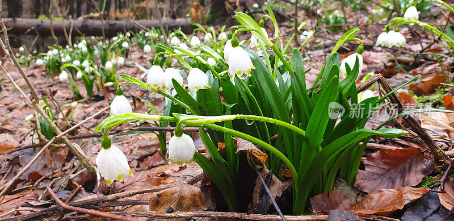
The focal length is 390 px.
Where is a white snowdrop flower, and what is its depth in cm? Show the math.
Location: (112, 164)
Edges: (102, 148), (122, 179)
Apparent span = √((122 − 102)² + (179 − 148)²) = 37 px
True span ≈ 2.4 cm
Distance = focal length × true span ÷ apparent span = 390 × 2.4 ÷ 37 = 25.3 cm
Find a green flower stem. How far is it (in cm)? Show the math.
Location: (234, 117)
Edges: (173, 115), (305, 132)
Apparent span = √((305 − 173)² + (132 − 115)²) = 133 px
True span ≈ 8.2 cm
Distance = focal length × true span ÷ apparent span = 390 × 8.2 ÷ 133 = 24.0 cm
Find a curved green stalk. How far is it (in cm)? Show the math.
Location: (257, 143)
Edges: (203, 125), (297, 172)
Apparent span = √((297 − 203)² + (172 − 125)²) = 105 px
True span ≈ 7.3 cm
Distance = focal length × true span ÷ apparent span = 390 × 7.3 ÷ 105 = 27.1 cm
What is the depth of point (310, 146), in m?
0.28
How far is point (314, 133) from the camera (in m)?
0.27
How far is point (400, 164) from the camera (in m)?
0.34
